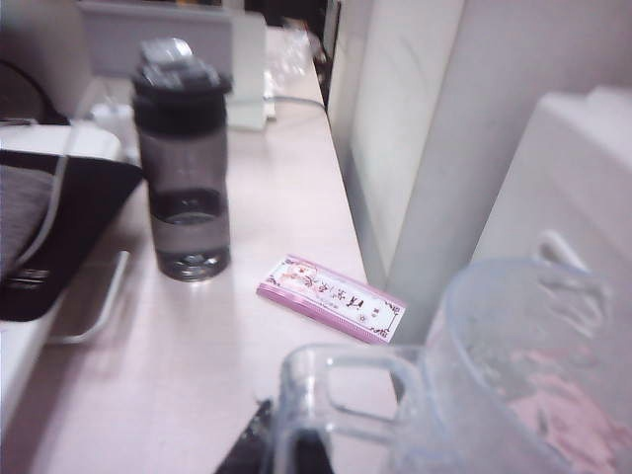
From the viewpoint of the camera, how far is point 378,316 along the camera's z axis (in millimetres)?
408

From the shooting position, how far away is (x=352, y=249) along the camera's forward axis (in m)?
0.49

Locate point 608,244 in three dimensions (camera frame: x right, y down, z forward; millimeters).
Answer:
(171, 4, 271)

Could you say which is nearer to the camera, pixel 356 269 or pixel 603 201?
pixel 603 201

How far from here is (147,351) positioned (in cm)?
36.3

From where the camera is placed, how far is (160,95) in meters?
0.32

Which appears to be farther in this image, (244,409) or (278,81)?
(278,81)

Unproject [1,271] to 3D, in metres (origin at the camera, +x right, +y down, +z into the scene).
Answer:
(-0.232, 0.024, 0.323)

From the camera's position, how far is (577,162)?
299 mm

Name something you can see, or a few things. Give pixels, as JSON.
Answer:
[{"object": "plastic mug", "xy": [513, 386]}]

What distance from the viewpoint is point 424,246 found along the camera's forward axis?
1.498 feet

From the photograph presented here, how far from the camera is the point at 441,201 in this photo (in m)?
0.42

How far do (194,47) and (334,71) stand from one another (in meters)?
0.24

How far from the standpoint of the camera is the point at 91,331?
1.131 ft

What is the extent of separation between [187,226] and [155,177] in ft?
0.17

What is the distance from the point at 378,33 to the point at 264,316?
38.7 cm

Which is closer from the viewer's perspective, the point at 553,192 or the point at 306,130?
the point at 553,192

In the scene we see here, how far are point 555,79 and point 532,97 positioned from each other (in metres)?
0.02
